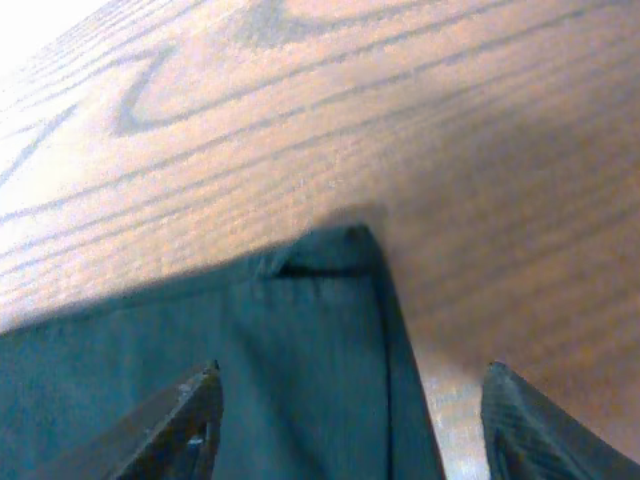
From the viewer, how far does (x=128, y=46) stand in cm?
25.4

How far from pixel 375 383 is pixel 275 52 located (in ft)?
0.49

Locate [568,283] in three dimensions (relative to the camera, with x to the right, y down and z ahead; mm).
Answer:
(75, 13, 124)

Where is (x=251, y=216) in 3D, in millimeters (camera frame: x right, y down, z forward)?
(-28, -10, 186)

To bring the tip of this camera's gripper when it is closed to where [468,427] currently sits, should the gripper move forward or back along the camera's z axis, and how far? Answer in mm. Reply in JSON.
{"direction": "forward", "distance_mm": 35}

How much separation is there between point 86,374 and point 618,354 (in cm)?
22.0

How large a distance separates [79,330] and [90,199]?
69 millimetres

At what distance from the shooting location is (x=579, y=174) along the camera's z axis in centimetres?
12.8

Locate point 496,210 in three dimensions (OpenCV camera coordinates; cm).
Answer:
(5.8, -1.0, 13.8)

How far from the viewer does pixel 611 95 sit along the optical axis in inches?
5.05

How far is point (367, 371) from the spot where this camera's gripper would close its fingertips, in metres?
0.05

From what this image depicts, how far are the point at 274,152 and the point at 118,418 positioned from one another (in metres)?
0.14

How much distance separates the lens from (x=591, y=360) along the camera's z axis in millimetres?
117

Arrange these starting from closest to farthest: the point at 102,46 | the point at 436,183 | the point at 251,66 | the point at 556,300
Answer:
the point at 556,300
the point at 436,183
the point at 251,66
the point at 102,46

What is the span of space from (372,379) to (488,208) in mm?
69

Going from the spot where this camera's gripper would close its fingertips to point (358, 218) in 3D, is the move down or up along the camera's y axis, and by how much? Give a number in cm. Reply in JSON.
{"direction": "up", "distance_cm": 4.3}

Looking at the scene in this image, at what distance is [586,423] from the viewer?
11.5 cm

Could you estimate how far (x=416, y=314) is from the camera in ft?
0.47

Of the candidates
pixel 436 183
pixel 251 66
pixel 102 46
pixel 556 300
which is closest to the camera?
pixel 556 300

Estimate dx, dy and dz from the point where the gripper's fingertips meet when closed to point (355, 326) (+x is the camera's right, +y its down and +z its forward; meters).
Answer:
(0.006, -0.004, 0.058)

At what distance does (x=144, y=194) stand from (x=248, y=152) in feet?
0.21

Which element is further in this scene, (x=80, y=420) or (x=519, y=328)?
(x=80, y=420)

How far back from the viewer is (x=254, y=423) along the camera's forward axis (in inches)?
6.44

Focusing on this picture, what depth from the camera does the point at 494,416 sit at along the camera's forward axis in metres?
0.09

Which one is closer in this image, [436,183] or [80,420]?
[436,183]

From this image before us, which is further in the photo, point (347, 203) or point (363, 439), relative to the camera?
point (347, 203)

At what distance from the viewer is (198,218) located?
0.20 meters
